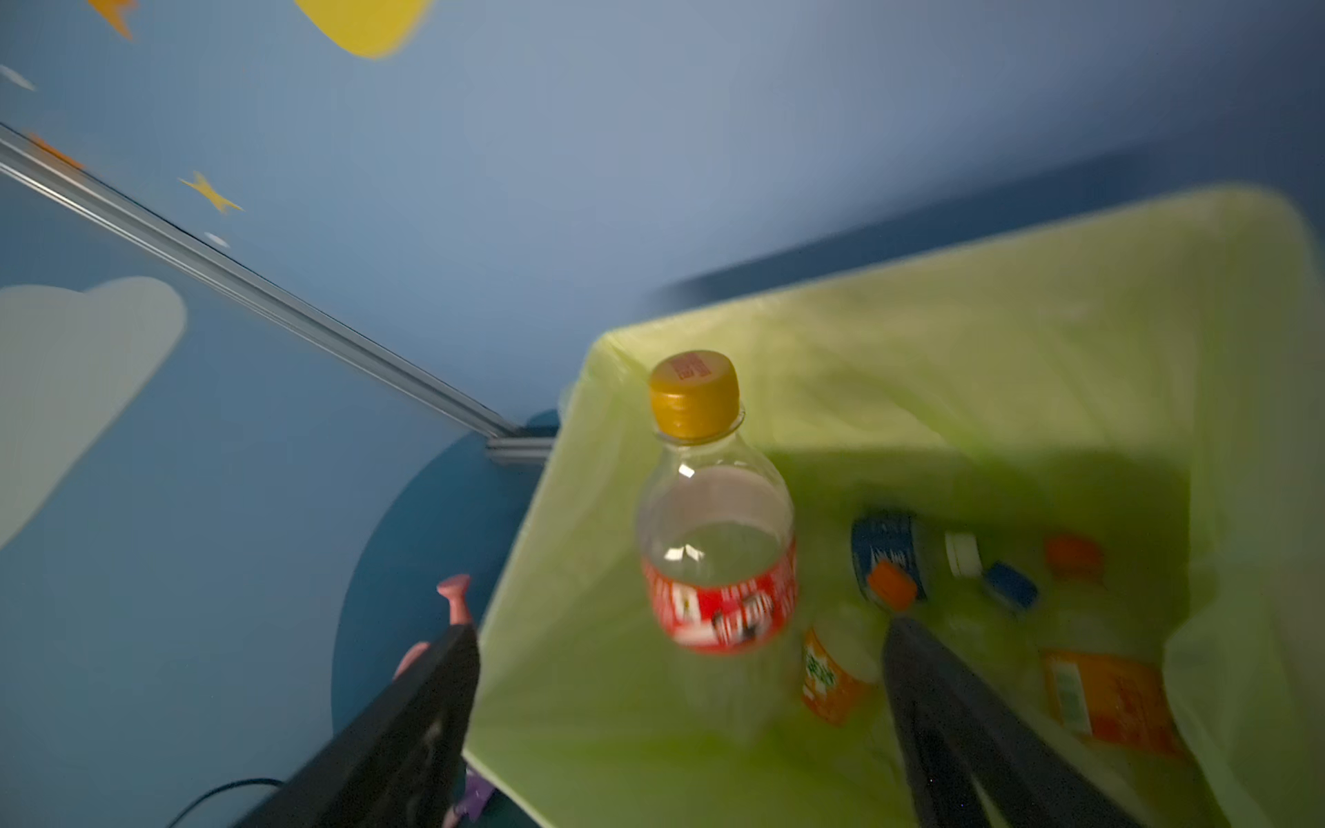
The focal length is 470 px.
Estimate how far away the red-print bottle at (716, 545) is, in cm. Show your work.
Physical size ≈ 6.6 cm
Edges: (641, 550), (793, 541)
Size in the image = √((793 - 641)² + (550 - 541)²) = 152 px
Depth = focal length · physical size / size in the image = 470 · 6.6 / 152 = 20.4 cm
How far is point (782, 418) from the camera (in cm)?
30.8
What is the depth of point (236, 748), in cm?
55.4
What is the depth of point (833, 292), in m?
0.21
